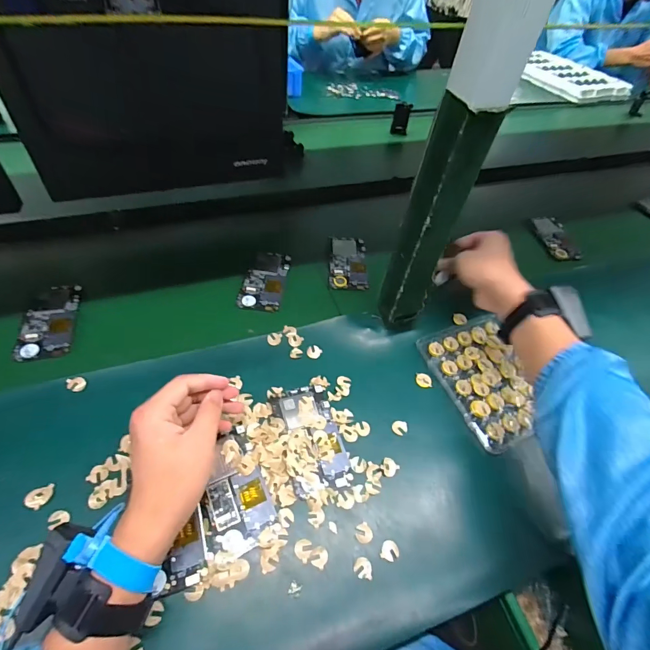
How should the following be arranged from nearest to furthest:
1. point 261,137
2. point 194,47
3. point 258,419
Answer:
point 258,419 < point 194,47 < point 261,137

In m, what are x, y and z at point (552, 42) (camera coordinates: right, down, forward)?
(0.935, -1.160, 1.548)

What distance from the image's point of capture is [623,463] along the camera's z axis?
29.9cm

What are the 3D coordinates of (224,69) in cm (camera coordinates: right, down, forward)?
(-15.6, -39.8, 58.6)

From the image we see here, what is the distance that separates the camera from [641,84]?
142.7 centimetres

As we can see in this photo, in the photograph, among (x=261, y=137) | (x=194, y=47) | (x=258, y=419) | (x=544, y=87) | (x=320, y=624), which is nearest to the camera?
(x=320, y=624)

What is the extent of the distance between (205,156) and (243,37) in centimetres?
18.2

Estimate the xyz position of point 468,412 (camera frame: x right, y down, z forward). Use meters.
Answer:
(0.182, 0.111, 0.476)

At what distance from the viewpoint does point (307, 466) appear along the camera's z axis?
418 mm

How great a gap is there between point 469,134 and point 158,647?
51.1cm

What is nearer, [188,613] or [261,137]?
[188,613]

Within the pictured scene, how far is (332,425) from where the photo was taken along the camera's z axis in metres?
0.449

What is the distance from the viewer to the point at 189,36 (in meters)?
0.538

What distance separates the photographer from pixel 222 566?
358 millimetres

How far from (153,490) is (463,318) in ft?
1.510

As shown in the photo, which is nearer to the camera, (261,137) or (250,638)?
(250,638)

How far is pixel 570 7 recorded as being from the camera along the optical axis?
4.851ft

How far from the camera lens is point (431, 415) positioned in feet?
1.577

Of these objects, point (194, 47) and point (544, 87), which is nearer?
point (194, 47)

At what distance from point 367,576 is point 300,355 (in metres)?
0.260

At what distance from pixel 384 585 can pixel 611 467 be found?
228 millimetres

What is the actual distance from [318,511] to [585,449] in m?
0.257

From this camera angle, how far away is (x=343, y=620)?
1.125 feet
